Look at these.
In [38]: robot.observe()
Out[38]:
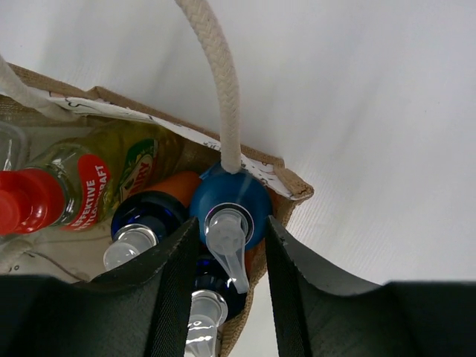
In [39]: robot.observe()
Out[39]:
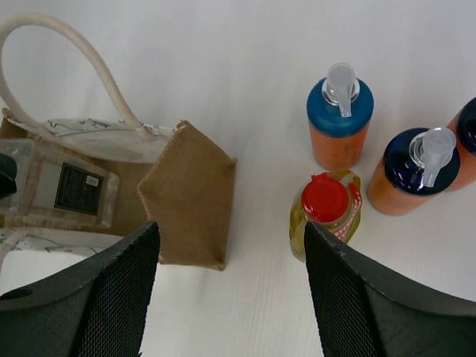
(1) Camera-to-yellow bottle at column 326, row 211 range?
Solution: 208 mm
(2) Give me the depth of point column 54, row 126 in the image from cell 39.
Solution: 352 mm
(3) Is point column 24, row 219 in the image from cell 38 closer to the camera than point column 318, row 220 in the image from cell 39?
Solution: Yes
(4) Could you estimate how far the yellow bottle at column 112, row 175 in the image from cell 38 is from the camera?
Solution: 178 mm
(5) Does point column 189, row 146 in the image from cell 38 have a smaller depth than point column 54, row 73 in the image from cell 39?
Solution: Yes
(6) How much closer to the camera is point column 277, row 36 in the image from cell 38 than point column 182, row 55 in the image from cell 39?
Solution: 204 mm
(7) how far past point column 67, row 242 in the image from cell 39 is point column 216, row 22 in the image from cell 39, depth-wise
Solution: 151 mm
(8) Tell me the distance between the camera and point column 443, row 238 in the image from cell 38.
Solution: 334 mm
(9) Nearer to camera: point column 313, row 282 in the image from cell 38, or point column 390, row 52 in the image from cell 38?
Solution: Point column 313, row 282 in the image from cell 38
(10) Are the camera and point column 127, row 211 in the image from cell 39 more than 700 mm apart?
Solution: No
